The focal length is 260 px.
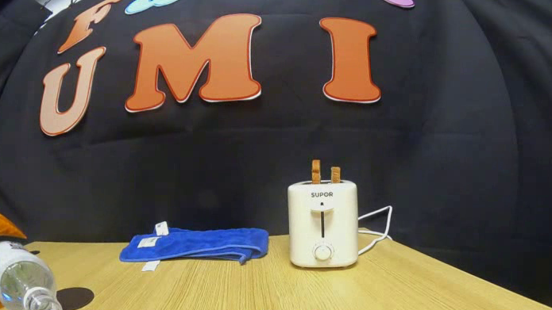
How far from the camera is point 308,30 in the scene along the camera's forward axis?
0.664 m

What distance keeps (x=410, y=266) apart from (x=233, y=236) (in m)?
0.400

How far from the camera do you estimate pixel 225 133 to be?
2.152 feet

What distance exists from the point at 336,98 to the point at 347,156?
0.606 feet

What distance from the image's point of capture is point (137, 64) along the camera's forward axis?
627mm

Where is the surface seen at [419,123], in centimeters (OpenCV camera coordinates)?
(43.9, -13.4, 70.2)

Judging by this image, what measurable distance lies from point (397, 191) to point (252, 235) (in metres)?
0.452

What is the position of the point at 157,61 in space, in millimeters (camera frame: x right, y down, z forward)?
(-328, -321, 626)

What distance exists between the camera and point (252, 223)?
660 millimetres

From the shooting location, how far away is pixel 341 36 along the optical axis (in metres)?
0.669

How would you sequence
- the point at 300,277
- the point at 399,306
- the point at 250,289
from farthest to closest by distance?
the point at 300,277
the point at 250,289
the point at 399,306

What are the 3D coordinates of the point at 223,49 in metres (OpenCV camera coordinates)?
(-0.141, -0.338, 0.641)

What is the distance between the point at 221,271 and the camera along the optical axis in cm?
42.1

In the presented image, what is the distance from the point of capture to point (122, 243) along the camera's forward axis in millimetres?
618

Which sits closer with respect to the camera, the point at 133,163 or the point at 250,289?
the point at 250,289

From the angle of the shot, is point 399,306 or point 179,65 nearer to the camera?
point 399,306

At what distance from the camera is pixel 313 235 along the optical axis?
40.9 centimetres

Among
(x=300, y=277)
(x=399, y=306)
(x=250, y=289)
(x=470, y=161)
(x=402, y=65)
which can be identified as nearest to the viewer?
(x=399, y=306)

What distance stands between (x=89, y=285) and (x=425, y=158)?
3.057 feet

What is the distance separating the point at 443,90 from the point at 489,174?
330 mm

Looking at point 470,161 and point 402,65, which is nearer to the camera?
point 470,161

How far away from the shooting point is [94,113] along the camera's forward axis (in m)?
0.613

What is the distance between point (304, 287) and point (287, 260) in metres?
0.133
